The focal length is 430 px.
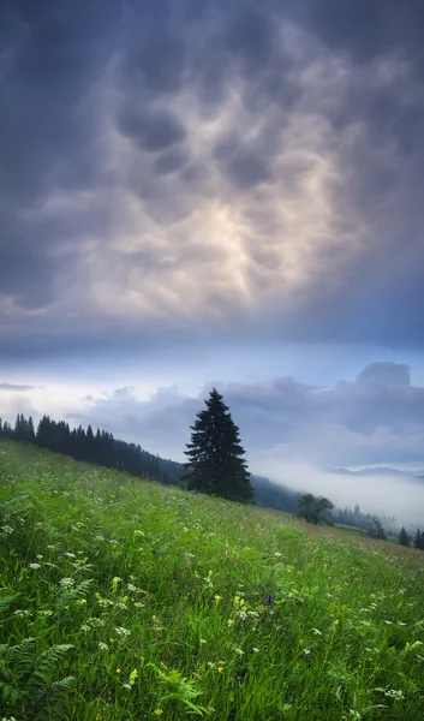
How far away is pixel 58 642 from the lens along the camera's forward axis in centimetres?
429

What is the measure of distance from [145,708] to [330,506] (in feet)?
151

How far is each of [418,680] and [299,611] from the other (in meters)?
1.63

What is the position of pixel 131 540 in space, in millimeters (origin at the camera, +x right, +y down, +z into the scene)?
(-1322, 2949, 7102)

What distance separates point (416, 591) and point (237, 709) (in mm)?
9637

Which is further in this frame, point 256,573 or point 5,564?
point 256,573

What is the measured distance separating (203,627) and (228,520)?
9.70 metres

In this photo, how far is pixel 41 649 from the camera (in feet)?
13.3

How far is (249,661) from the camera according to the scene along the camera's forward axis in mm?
4770

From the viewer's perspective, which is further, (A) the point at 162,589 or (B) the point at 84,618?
(A) the point at 162,589

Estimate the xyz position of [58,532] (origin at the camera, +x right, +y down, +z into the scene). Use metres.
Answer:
(-2.29, 2.57, 6.45)

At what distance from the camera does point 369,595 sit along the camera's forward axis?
373 inches

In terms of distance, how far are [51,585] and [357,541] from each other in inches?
769

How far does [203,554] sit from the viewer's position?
7.72m

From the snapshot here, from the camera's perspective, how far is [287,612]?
6.15 m

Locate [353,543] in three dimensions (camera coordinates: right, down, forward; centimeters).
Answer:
(641, 828, 1955)

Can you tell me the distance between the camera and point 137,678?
4.14m

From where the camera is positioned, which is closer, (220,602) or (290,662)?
(290,662)

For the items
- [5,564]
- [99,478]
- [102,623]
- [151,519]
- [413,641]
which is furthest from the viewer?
[99,478]

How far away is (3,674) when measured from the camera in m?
3.68

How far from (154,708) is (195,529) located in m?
6.37

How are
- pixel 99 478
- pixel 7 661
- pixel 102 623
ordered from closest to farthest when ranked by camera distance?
pixel 7 661 → pixel 102 623 → pixel 99 478

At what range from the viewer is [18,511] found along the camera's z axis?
669 centimetres
